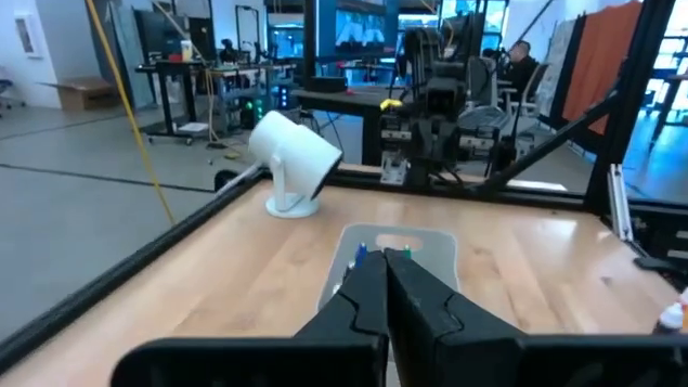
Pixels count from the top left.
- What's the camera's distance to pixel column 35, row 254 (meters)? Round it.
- It's roughly 1.89 m from the lens.
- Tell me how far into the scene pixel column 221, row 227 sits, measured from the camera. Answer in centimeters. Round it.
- Roughly 61 cm.
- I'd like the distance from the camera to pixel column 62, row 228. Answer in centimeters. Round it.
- Approximately 216 cm.
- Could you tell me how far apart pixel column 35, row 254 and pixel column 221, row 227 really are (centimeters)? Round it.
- About 196 cm, straight-line.
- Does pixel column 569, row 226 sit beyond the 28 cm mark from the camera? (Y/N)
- Y
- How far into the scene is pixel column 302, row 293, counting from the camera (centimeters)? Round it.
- About 45 cm.
